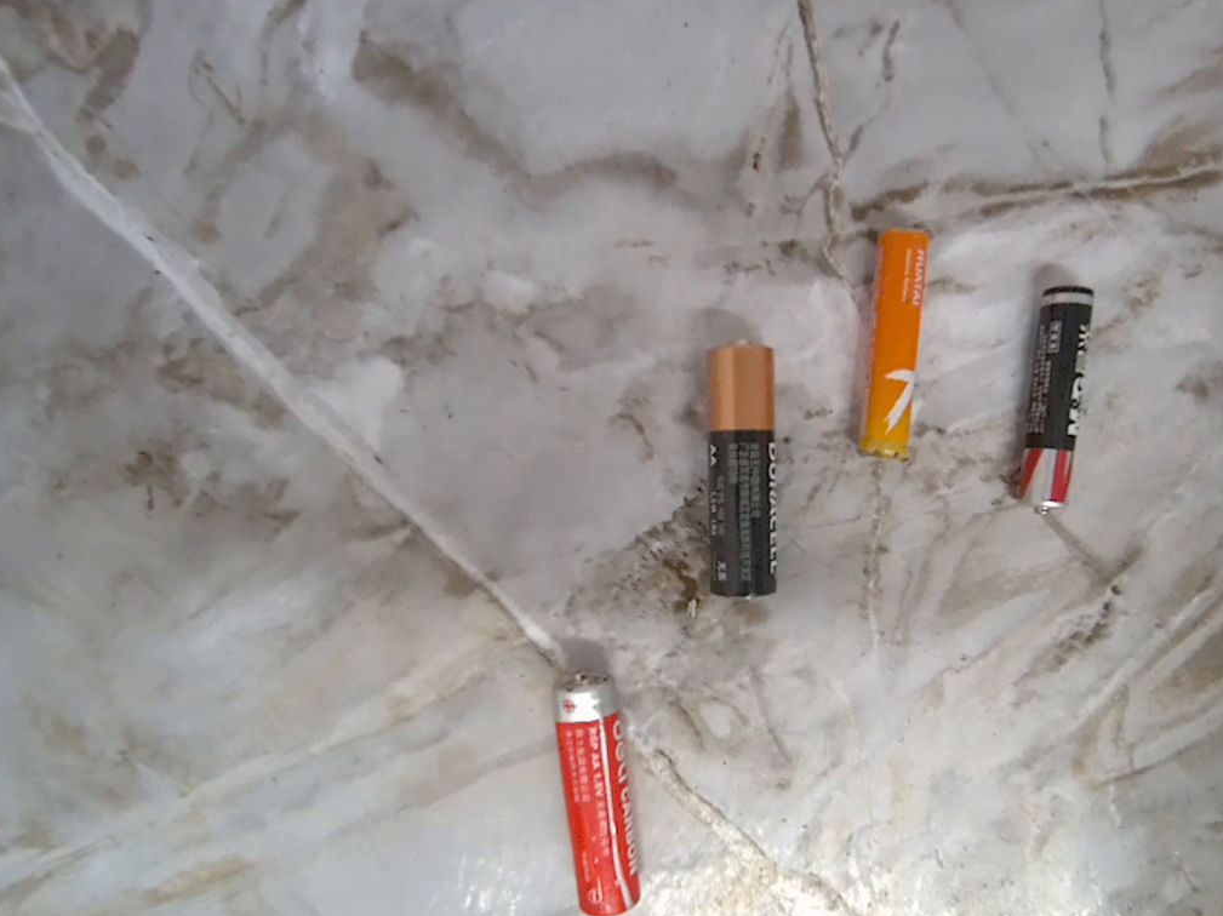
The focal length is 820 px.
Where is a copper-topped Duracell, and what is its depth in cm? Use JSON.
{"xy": [742, 387], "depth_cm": 16.6}
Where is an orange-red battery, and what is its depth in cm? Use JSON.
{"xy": [596, 780], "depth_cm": 17.4}
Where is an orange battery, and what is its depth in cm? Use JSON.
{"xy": [903, 246], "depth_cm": 16.6}
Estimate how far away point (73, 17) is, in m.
0.17
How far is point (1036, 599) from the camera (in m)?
0.18
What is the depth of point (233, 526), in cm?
17.9
